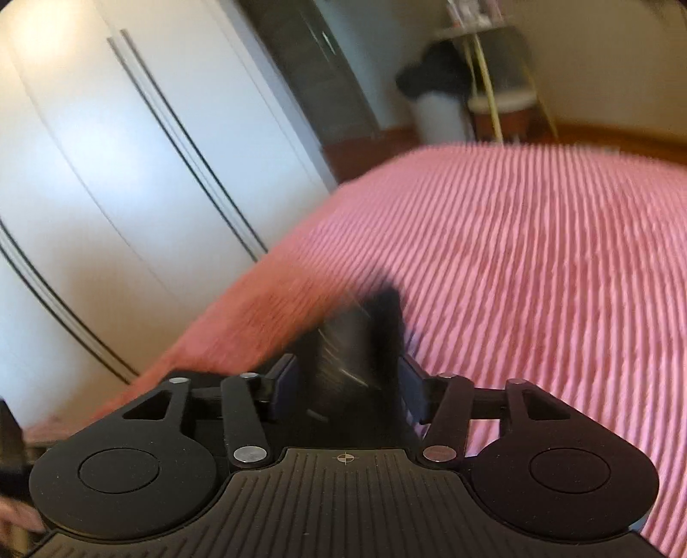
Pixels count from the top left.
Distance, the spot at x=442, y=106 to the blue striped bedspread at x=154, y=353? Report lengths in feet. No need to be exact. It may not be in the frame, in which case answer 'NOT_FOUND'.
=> NOT_FOUND
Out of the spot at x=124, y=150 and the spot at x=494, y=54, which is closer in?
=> The closer one is the spot at x=124, y=150.
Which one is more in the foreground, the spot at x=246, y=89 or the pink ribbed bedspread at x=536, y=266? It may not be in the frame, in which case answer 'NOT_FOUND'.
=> It looks like the pink ribbed bedspread at x=536, y=266 is nearer.
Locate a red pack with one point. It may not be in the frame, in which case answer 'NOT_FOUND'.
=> NOT_FOUND
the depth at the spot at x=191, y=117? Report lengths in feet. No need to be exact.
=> 4 ft from the camera.
